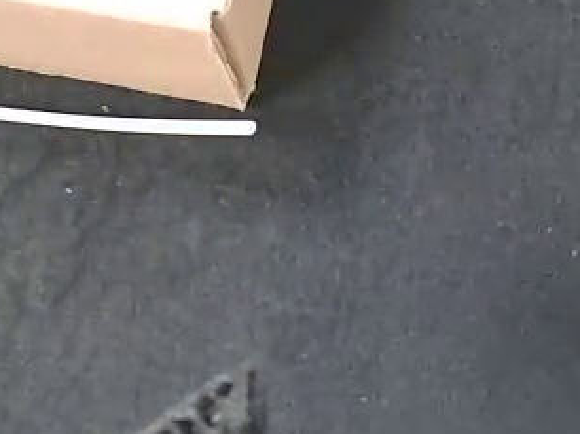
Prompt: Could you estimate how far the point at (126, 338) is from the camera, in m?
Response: around 0.210 m

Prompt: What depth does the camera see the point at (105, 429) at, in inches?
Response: around 8.2 in

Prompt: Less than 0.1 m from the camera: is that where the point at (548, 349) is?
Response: nope

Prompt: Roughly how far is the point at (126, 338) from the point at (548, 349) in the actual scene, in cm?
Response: around 10.1 cm

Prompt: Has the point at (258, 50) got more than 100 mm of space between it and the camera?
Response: yep

